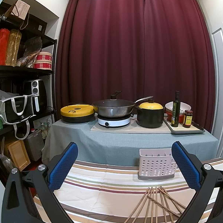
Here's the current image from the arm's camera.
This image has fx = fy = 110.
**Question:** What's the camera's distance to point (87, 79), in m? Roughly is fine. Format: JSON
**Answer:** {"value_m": 1.16}

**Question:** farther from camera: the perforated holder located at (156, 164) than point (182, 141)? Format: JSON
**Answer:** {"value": false}

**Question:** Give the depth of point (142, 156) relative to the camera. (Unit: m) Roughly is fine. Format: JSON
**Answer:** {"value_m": 0.44}

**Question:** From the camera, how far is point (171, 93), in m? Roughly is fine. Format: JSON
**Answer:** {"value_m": 1.04}

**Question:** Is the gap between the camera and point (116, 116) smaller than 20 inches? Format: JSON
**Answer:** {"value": false}

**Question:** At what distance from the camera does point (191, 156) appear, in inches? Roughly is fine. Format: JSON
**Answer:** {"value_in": 3}

